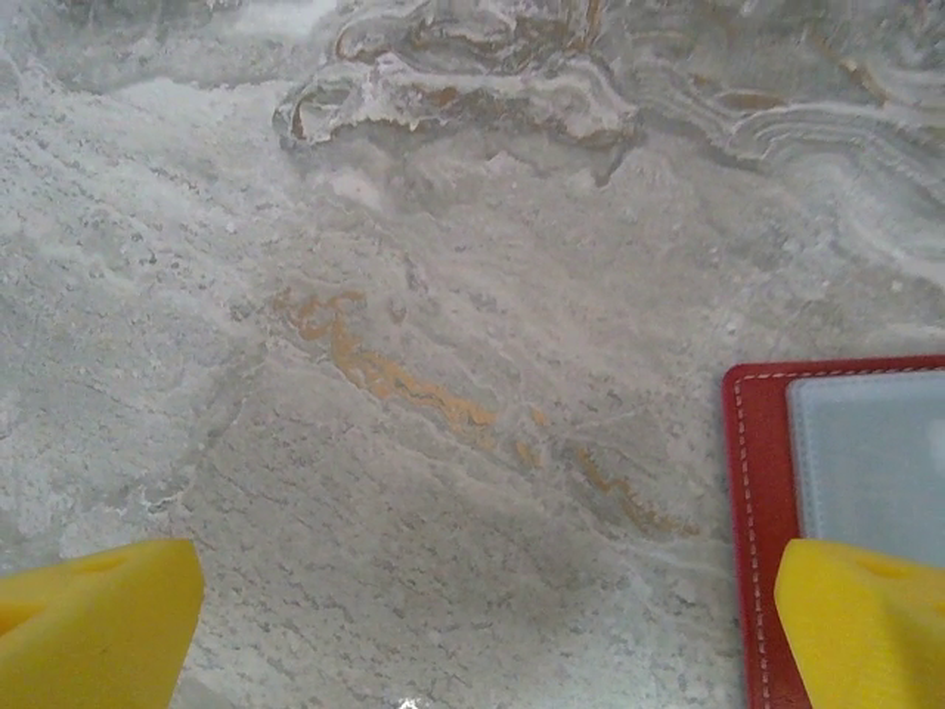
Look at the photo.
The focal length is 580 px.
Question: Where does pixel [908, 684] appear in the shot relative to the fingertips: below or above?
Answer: below

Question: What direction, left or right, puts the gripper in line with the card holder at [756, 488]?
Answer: right

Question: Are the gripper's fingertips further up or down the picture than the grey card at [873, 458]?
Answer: down

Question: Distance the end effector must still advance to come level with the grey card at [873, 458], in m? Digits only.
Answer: 0.036

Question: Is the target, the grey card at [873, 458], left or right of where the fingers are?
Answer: right

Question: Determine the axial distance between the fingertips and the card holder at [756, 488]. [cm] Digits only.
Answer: 3.5

